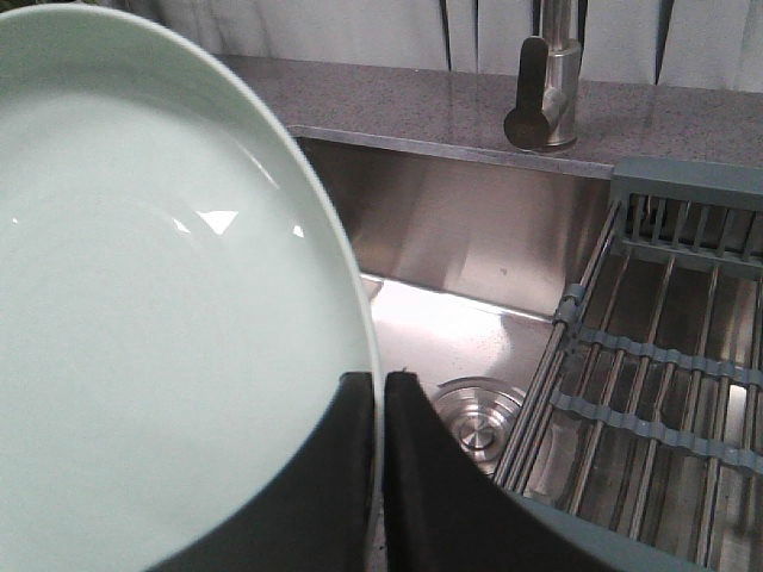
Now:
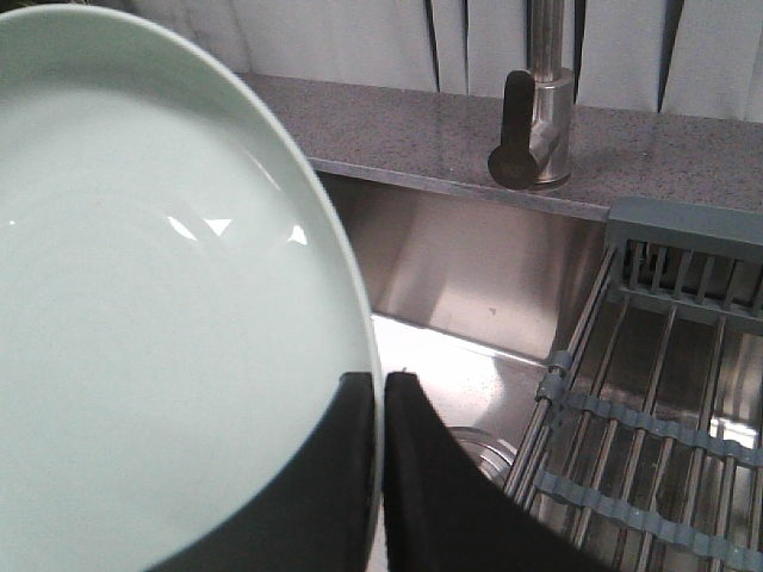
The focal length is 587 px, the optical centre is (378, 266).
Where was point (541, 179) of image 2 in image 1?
[551, 142]
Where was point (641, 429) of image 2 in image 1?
[645, 357]
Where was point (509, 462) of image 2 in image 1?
[520, 404]
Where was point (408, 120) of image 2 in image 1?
[422, 96]
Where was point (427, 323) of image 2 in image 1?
[440, 286]
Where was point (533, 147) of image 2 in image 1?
[545, 109]
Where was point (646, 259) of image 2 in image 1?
[647, 213]
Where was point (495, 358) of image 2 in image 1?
[505, 316]
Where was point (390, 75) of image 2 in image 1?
[403, 56]
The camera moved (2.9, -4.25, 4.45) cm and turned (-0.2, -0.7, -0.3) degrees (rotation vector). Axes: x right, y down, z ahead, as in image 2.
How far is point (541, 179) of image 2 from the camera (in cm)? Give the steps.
Match in image 1: (551, 142)
Lens distortion: small
Without the rotation = (551, 142) rotated by (0.2, 0.7, 0.3) degrees = (560, 140)
Shift in y = 140 - 179 = -39 px
Pixels from centre = 140 - 266 = -126 px
Depth = (focal length * move down - pixels from centre * move ahead) / shift = (587 * (-4.25) - (-126) * 4.45) / (-39) = (-2494.75 - (-560.7)) / (-39) = -1934.05 / (-39) = 49.6 cm
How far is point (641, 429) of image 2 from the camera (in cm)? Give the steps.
Match in image 1: (645, 357)
Lens distortion: small
Without the rotation = (645, 357) rotated by (0.2, 0.7, 0.3) degrees = (653, 357)
Shift in y = 357 - 429 = -72 px
Pixels from centre = 357 - 266 = 91 px
Depth = (focal length * move down - pixels from centre * move ahead) / shift = (587 * (-4.25) - 91 * 4.45) / (-72) = (-2494.75 - 404.95) / (-72) = -2899.7 / (-72) = 40.3 cm
